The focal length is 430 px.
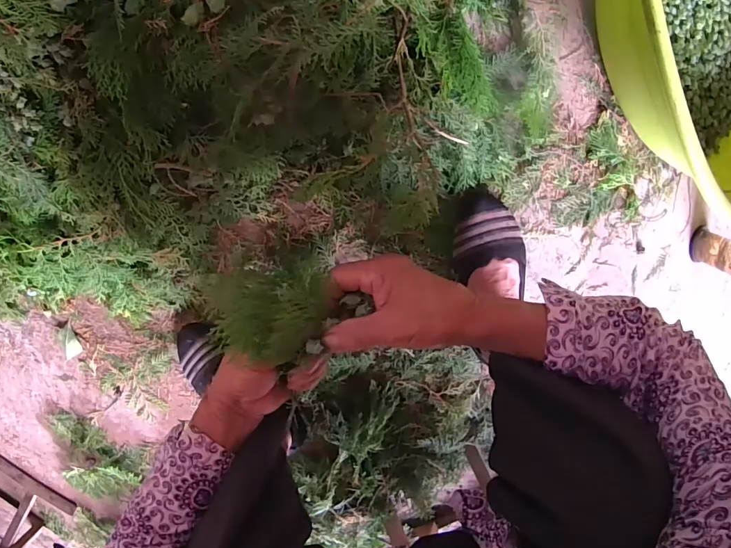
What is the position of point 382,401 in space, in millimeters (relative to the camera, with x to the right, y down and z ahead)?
(29, 175, 570)

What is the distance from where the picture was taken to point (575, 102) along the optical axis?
48.1cm

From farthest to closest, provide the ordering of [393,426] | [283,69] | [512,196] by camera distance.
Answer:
[393,426] > [512,196] > [283,69]

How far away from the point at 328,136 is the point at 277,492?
355 mm

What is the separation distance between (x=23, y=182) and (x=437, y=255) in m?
0.497

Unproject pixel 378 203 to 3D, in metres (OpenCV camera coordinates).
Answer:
(0.016, -0.082, 0.497)

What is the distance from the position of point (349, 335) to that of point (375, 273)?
0.048 m

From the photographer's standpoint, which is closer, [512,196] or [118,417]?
[512,196]

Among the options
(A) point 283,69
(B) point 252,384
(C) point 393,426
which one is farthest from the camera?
(C) point 393,426

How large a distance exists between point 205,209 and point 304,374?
23.9 cm

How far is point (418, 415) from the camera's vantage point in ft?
1.932

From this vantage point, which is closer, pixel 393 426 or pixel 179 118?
pixel 179 118

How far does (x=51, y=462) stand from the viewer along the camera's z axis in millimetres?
623

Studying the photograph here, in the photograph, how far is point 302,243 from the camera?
1.626 feet

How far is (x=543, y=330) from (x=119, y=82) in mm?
384

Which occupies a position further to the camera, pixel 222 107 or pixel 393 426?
pixel 393 426

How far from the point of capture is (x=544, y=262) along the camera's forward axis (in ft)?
1.821

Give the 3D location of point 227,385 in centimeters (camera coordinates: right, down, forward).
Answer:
(-11.0, 9.4, 33.2)

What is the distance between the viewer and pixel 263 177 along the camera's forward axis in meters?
0.450

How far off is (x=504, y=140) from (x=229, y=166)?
0.322m

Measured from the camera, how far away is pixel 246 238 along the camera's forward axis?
0.499 metres

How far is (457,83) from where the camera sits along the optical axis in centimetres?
42.2

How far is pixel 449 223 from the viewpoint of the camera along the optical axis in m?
0.510
